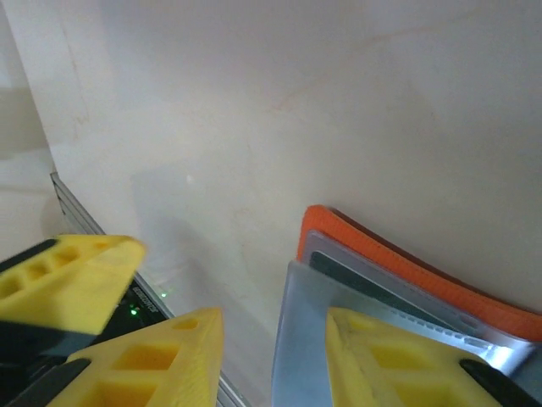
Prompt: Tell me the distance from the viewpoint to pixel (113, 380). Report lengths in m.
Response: about 0.059 metres

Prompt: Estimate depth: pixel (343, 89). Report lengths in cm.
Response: about 9.7 centimetres

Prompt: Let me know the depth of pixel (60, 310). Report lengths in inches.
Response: about 6.0 inches

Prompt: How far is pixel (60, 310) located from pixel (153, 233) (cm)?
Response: about 11.5 centimetres

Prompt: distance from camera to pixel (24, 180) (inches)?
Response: about 19.8 inches

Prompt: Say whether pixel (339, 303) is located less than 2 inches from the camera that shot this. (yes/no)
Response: no

